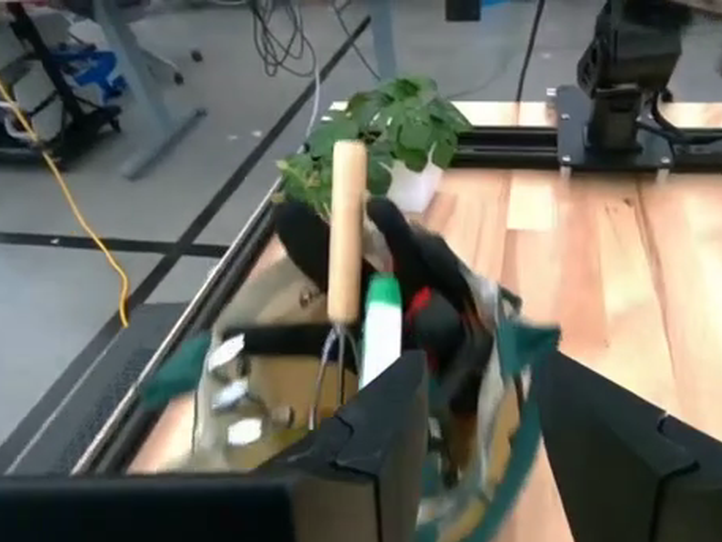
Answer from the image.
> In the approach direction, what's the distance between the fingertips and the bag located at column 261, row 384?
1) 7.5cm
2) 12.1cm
2
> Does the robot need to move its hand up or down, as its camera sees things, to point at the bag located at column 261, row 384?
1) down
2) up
1
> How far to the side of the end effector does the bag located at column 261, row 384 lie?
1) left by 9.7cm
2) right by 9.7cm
1
